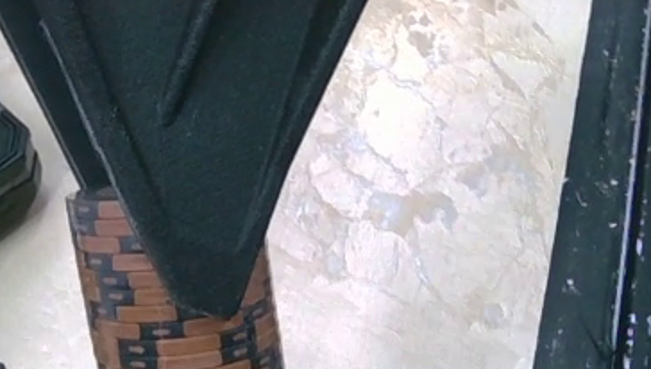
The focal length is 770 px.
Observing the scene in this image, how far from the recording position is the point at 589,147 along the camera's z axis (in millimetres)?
463

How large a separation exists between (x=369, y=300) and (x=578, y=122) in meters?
0.175

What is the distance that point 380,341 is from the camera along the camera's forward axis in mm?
376

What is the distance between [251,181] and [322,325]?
249 millimetres

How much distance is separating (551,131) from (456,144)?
0.057m

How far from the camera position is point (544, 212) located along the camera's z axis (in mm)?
432

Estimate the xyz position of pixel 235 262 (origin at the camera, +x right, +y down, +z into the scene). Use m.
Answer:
(-0.016, 0.014, 0.137)

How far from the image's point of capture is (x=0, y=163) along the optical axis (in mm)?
346

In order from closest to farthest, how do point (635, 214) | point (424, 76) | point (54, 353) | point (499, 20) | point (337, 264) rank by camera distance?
1. point (54, 353)
2. point (337, 264)
3. point (635, 214)
4. point (424, 76)
5. point (499, 20)

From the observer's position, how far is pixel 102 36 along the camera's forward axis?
0.126 m

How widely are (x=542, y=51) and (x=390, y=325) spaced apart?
0.217 meters

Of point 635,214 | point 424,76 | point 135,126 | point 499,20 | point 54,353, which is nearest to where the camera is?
point 135,126

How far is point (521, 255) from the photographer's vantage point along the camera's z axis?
0.415 metres

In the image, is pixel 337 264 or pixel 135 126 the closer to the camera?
pixel 135 126

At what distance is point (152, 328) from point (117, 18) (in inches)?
2.19

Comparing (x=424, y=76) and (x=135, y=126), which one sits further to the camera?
(x=424, y=76)

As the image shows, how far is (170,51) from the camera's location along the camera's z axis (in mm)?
131

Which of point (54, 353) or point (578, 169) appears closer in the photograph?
point (54, 353)

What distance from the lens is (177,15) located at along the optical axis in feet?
0.429

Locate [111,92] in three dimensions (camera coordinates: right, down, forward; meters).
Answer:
(-0.036, -0.015, 0.127)

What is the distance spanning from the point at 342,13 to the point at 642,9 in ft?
1.489

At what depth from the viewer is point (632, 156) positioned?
0.462 metres

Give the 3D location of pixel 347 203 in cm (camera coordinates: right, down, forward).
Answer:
(1.0, 1.1, 42.0)
